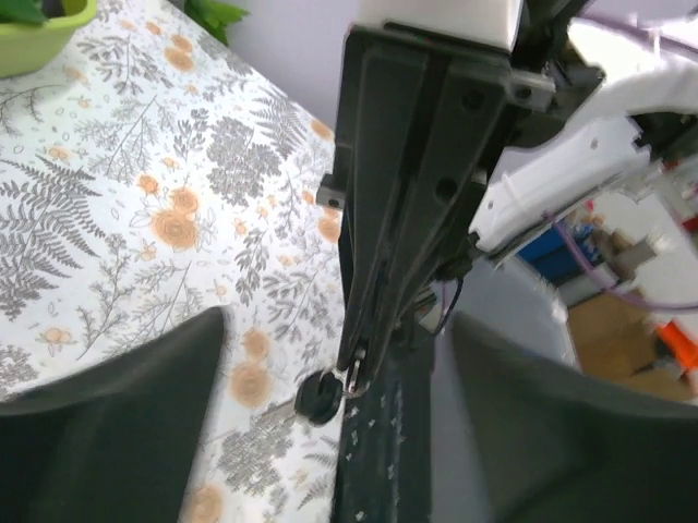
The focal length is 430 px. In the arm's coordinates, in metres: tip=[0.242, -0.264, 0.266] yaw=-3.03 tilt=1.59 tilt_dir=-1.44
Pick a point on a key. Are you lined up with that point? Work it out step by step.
Key: pixel (319, 397)
Where the gripper would land if lowered straight down: (125, 475)
Gap right in the picture ≈ 0.027 m
Gap up in the picture ≈ -0.004 m
Picture right, in the arm's axes = (cos(yaw), sin(yaw)) = (cos(-3.03), sin(-3.03)) = (-0.994, -0.111)
Picture up, in the arm's axes = (-sin(yaw), cos(yaw)) = (0.111, -0.994)
Move = gap right × picture right + gap up × picture up = 0.027 × (-0.994, -0.111) + (-0.004) × (0.111, -0.994) = (-0.027, 0.001) m
Goal = tip + move = (0.242, -0.264) + (-0.027, 0.001) = (0.215, -0.263) m
Length of the move = √((-0.027)² + 0.001²) = 0.027 m
Lined up (within 0.02 m)? 0.027 ≥ 0.02, so no
